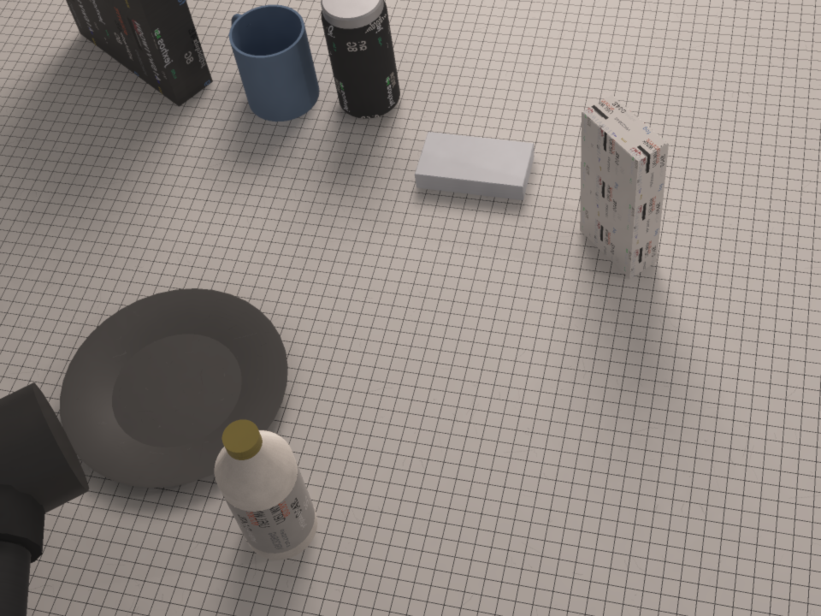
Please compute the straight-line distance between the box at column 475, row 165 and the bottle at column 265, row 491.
0.471 m
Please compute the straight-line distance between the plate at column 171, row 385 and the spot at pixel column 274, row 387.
0.108 m
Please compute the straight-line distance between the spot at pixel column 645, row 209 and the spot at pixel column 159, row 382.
0.503 m
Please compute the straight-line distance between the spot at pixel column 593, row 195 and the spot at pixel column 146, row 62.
0.562 m
